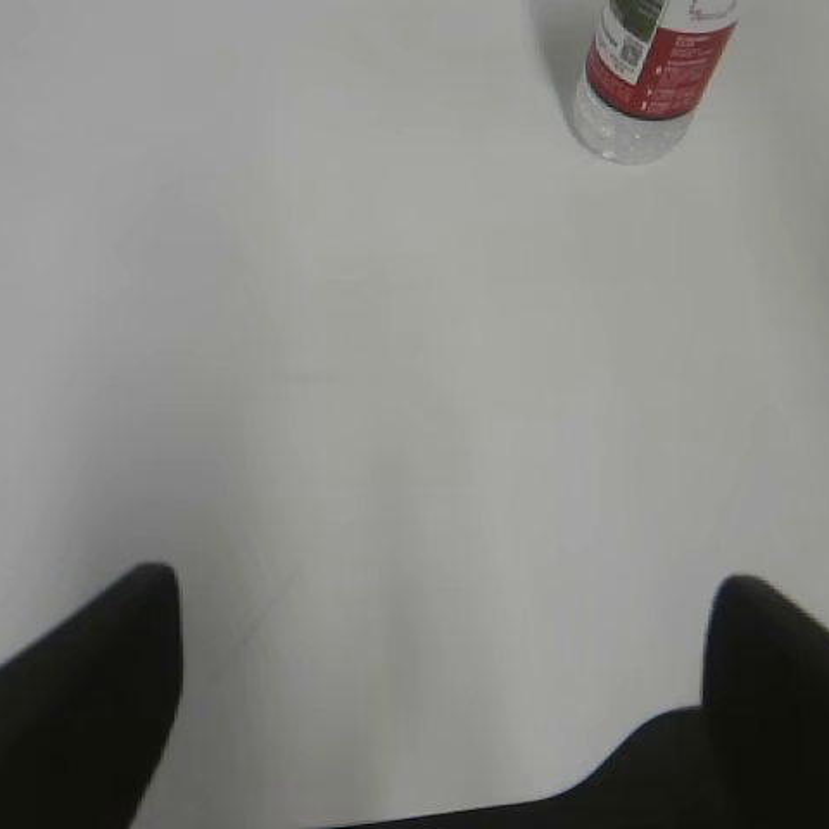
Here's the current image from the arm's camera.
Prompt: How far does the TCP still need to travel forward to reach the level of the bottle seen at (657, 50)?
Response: about 11.4 inches

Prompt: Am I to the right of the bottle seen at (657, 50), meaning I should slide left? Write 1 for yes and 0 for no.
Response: 0

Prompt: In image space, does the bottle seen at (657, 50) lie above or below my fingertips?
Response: above

